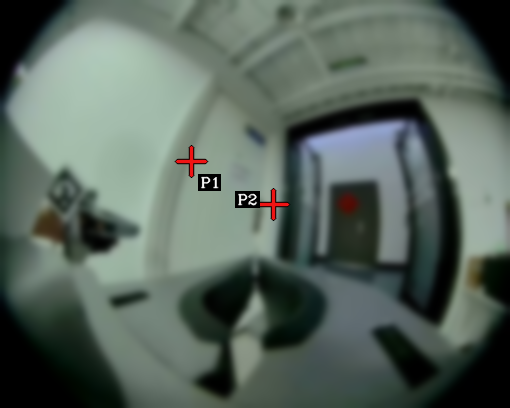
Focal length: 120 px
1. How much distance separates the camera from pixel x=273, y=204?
1.35m.
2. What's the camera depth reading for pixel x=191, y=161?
0.72m.
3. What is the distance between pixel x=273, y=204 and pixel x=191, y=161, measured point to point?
0.94m.
